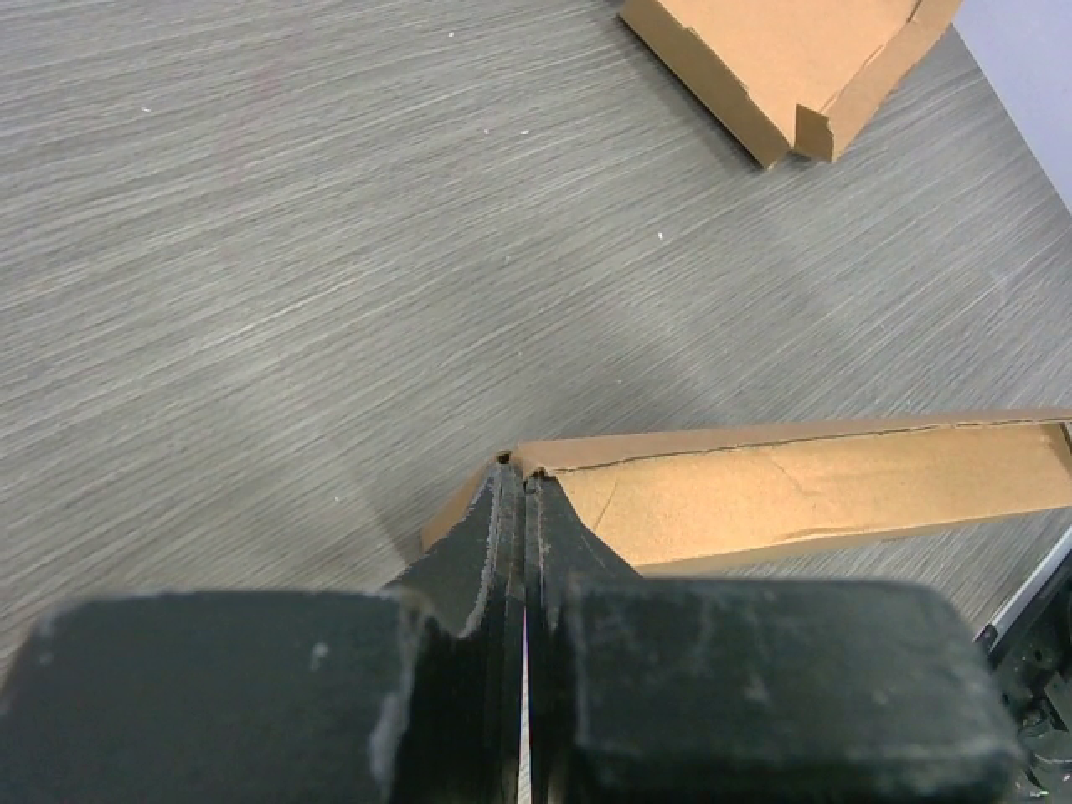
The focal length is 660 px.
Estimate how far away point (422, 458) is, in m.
0.284
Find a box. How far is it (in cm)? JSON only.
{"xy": [694, 501], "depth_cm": 16.9}
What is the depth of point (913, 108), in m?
0.474
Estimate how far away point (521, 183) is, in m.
0.337
